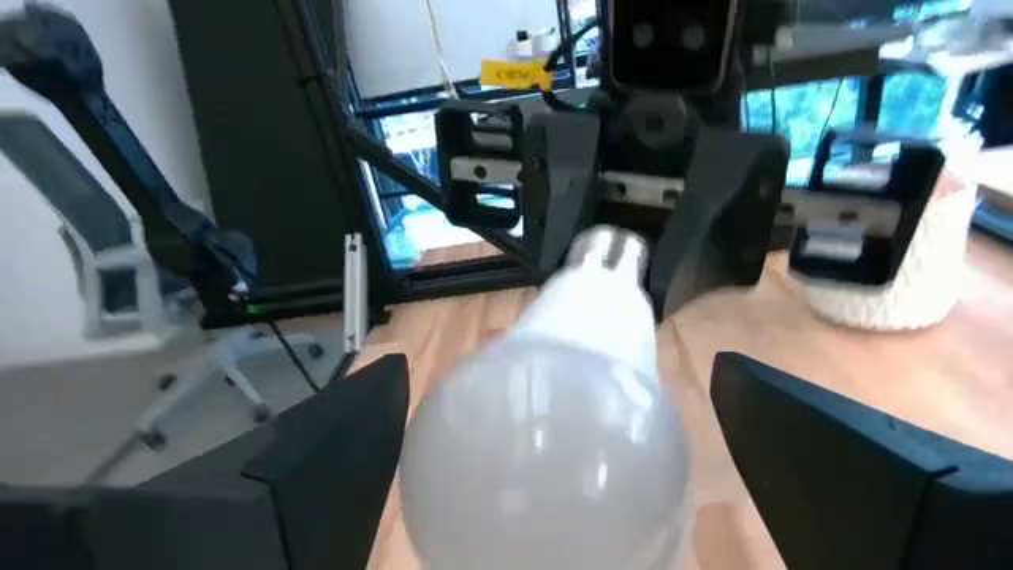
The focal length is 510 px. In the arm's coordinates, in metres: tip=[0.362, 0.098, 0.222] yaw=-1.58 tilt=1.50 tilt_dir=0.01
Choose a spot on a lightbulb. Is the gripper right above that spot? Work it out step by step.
Lightbulb: at (545, 420)
Spot straight below the gripper: (566, 374)
Gap right in the image ~ -0.005 m
Gap up in the image ~ -0.024 m
Image right, in the arm's axes = (cos(yaw), sin(yaw)) = (cos(-1.58), sin(-1.58)) = (-0.009, -1.000)
Image up, in the arm's axes = (-sin(yaw), cos(yaw)) = (1.000, -0.009)
Move = gap right * image right + gap up * image up = -0.005 * (-0.009, -1.000) + (-0.024) * (1.000, -0.009) = (-0.024, 0.005) m
New position = tip + move = (0.362, 0.098) + (-0.024, 0.005) = (0.338, 0.103) m
Distance to move = sqrt((-0.024)**2 + 0.005**2) = 0.025 m
Lined up (within 0.02 m)? 0.025 >= 0.02, so no
